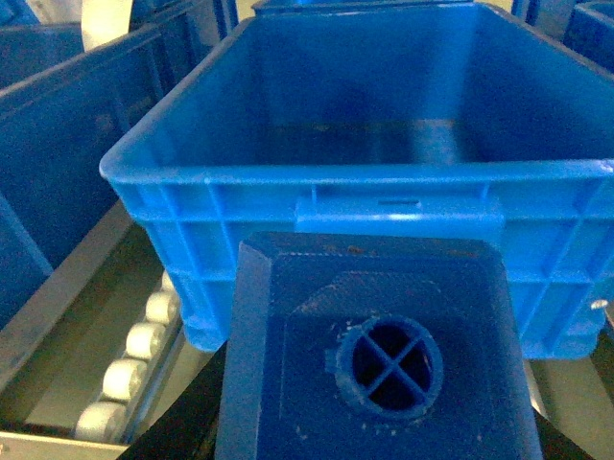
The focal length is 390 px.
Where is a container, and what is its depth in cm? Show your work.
Pixel: (374, 347)
Edge pixels: (228, 346), (519, 346)
Span in pixels = 519 − 228 = 291 px
Actual span ≈ 4.7 cm
Depth = focal length × actual span ÷ span in pixels = 390 × 4.7 ÷ 291 = 6.3 cm
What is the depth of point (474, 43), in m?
0.500
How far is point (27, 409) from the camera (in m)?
0.280
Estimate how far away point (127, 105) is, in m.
0.474
